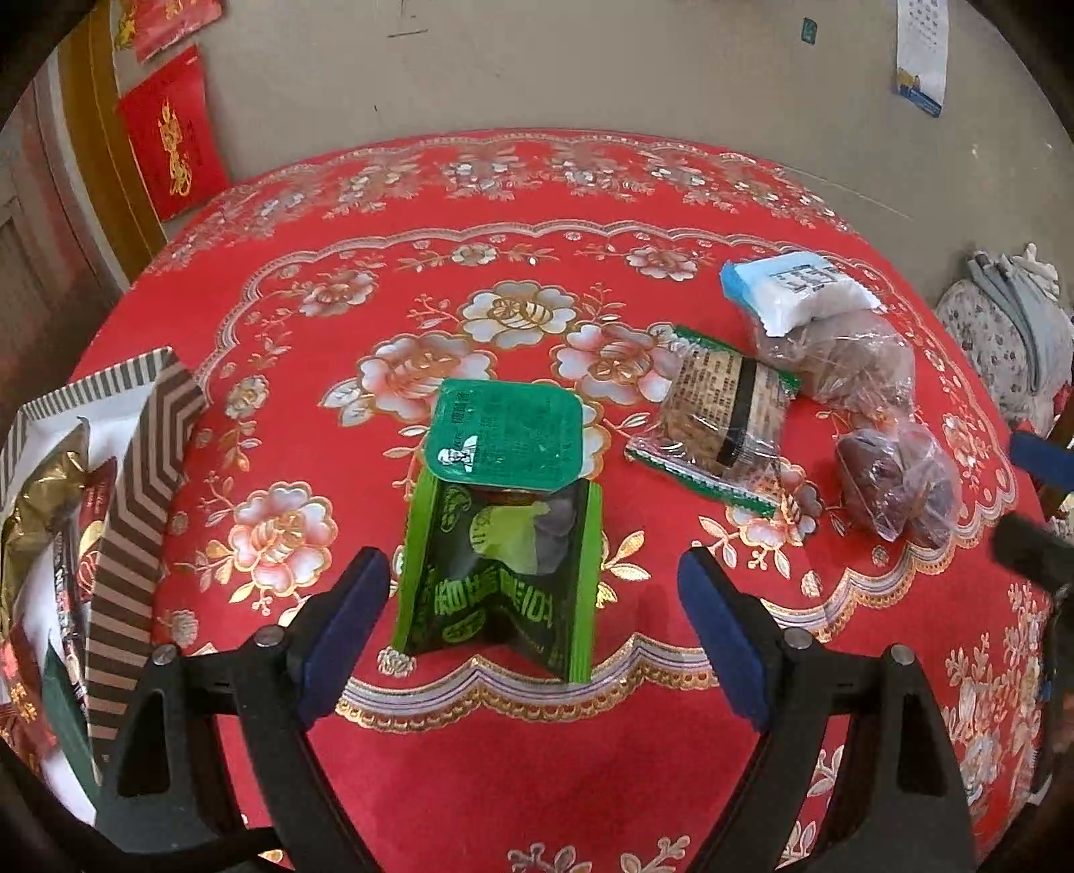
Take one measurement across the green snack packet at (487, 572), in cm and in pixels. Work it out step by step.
True span ≈ 5.5 cm
Edge pixels: (404, 566), (598, 582)
Apparent span = sqrt((598 - 404)^2 + (582 - 566)^2) = 195 px
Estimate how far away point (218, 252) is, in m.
0.257
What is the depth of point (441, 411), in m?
0.143
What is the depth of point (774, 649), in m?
0.065
